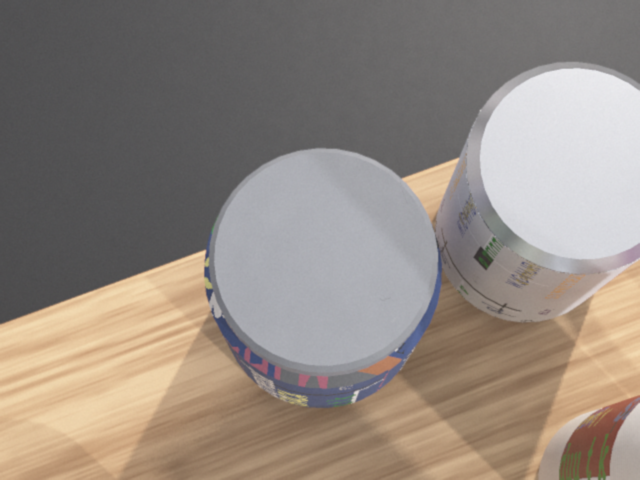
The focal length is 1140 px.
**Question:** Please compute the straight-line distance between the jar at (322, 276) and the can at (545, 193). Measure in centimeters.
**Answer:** Straight line: 7.8 centimetres.

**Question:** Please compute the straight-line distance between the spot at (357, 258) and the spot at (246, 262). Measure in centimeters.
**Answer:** Straight line: 3.6 centimetres.

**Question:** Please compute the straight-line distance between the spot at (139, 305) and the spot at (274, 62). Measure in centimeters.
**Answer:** Straight line: 76.1 centimetres.

